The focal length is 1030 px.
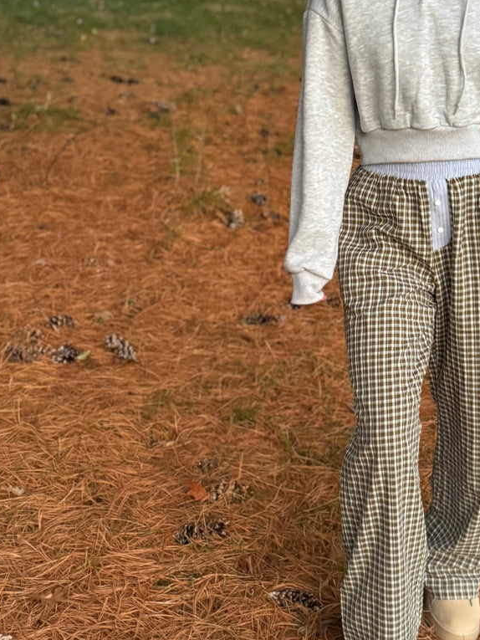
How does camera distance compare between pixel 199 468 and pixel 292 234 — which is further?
pixel 199 468

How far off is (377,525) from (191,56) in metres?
6.03

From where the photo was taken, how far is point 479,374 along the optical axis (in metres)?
2.12

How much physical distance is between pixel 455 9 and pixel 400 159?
0.30 metres

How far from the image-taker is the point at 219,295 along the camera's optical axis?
4.12 m

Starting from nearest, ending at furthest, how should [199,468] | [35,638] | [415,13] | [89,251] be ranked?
[415,13], [35,638], [199,468], [89,251]

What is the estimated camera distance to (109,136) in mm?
5600

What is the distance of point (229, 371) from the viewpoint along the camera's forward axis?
142 inches

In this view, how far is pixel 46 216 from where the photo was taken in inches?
183

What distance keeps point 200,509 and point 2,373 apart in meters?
0.96

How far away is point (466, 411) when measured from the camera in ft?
7.15

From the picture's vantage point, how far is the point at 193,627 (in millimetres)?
2469

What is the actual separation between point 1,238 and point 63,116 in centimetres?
168

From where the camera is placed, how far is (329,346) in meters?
3.78

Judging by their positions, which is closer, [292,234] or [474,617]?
[292,234]

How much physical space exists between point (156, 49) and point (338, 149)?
6.02m

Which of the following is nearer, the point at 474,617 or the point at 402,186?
the point at 402,186

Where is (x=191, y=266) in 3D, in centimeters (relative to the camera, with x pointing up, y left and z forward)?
(23, 20, 434)

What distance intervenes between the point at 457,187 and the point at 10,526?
1542 millimetres

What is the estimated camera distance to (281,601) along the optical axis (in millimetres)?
2554

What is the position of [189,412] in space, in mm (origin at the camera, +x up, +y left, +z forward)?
(-298, 162, 3336)

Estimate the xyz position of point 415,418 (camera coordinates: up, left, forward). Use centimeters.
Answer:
(-19, -34, 200)

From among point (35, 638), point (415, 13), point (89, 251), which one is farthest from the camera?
point (89, 251)
